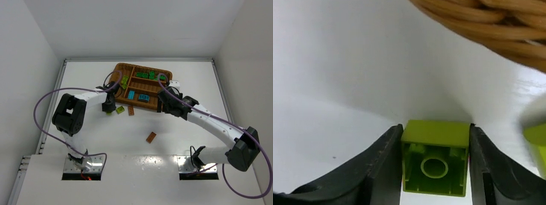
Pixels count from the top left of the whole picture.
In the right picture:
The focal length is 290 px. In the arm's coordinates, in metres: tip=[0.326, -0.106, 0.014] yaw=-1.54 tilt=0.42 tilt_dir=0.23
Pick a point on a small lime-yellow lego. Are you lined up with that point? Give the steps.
Small lime-yellow lego: pixel (435, 157)
Spot straight below the gripper: (436, 132)
Error right in the picture ≈ 0.002 m
Error up in the picture ≈ -0.004 m
Picture right, in the arm's axes = (cos(yaw), sin(yaw)) = (cos(-1.54), sin(-1.54)) = (0.031, -1.000)
Picture up, in the arm's axes = (-sin(yaw), cos(yaw)) = (1.000, 0.031)
Move = error right × picture right + error up × picture up = 0.002 × (0.031, -1.000) + (-0.004) × (1.000, 0.031) = (-0.004, -0.002) m
New position = tip + move = (0.326, -0.106) + (-0.004, -0.002) = (0.322, -0.108) m
Distance to move = √((-0.004)² + (-0.002)²) = 0.004 m
Lined up (within 0.02 m)? 0.004 < 0.02, so yes
